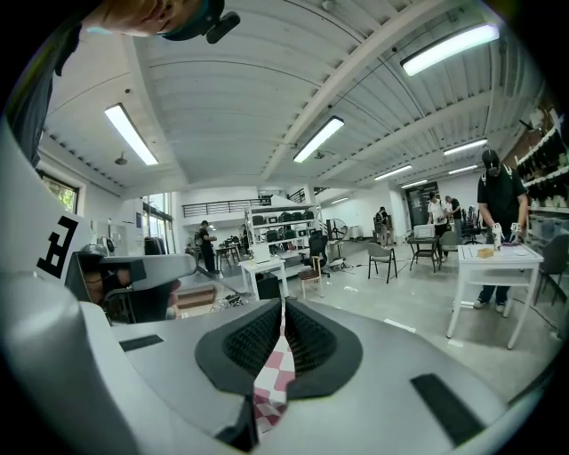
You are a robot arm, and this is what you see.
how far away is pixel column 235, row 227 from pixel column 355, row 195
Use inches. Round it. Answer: roughly 202 inches
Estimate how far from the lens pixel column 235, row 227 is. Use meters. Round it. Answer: roughly 5.46 meters
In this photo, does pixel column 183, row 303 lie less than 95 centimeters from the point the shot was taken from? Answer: no
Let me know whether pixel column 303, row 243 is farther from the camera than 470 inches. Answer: no
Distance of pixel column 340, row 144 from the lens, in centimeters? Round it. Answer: roughly 246 centimeters
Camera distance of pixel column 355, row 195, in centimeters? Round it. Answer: roughly 499 centimeters
